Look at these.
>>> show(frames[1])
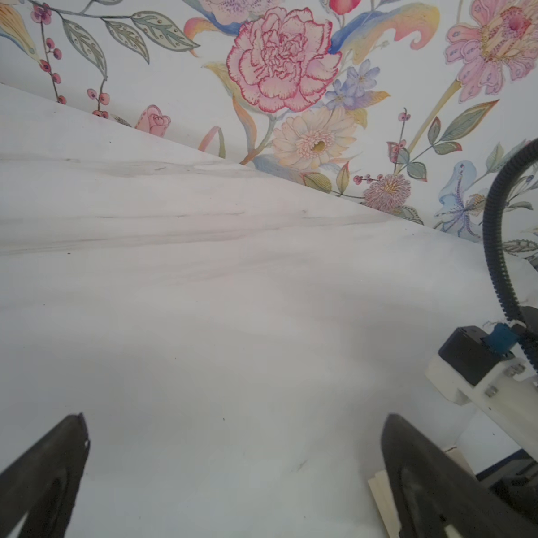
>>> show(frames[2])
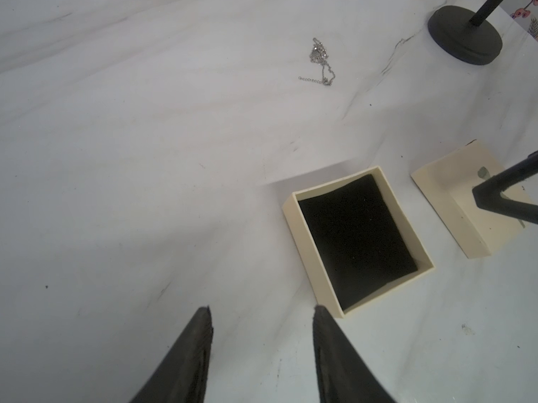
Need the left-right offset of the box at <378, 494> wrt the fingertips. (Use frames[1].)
Right 12.1 cm.
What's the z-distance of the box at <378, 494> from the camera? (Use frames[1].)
25.3 cm.
